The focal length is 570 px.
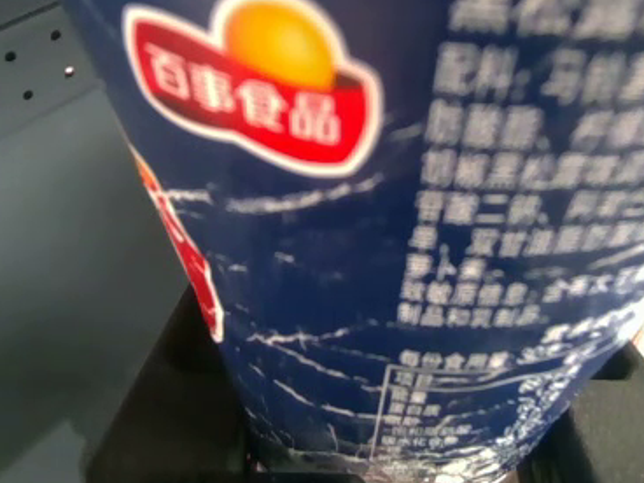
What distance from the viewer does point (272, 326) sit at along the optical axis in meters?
0.058

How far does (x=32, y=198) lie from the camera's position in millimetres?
295

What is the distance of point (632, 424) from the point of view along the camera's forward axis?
74mm

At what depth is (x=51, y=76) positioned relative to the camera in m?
0.282

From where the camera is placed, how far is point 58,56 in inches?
11.04

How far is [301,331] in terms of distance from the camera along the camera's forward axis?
0.056 metres

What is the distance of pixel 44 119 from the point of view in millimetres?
290

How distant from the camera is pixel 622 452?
7.0 centimetres

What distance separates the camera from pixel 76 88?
0.295 metres
